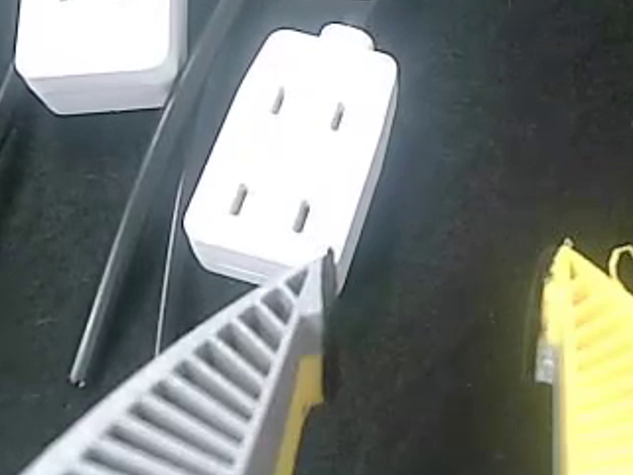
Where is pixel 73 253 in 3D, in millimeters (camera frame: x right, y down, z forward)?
(-47, 3, 185)

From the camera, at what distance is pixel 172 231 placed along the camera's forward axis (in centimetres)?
18.3

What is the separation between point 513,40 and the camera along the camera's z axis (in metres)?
0.20

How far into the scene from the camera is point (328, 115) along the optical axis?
0.550ft

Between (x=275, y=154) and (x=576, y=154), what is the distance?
2.65 inches

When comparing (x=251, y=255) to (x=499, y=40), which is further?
(x=499, y=40)

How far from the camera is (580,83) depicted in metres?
0.19

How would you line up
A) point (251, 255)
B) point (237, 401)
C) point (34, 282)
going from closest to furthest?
point (237, 401) < point (251, 255) < point (34, 282)

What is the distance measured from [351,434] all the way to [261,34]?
8.9cm

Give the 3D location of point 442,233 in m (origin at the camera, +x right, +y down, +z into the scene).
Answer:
(0.026, -0.001, 0.183)

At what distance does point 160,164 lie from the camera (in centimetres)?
18.6

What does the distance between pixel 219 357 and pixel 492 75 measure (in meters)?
0.11

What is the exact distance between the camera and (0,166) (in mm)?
193

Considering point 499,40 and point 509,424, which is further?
point 499,40

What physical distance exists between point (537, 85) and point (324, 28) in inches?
1.96

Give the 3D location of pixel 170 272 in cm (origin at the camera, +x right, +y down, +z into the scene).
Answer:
(-2.8, 0.7, 18.0)

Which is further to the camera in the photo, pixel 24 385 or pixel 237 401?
pixel 24 385

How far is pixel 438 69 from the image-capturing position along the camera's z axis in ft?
0.65

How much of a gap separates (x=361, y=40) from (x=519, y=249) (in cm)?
5.4

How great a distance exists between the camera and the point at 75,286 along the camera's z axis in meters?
0.18

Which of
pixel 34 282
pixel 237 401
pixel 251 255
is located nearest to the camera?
pixel 237 401

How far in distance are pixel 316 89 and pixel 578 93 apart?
0.206 feet

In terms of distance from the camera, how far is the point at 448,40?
7.88 inches
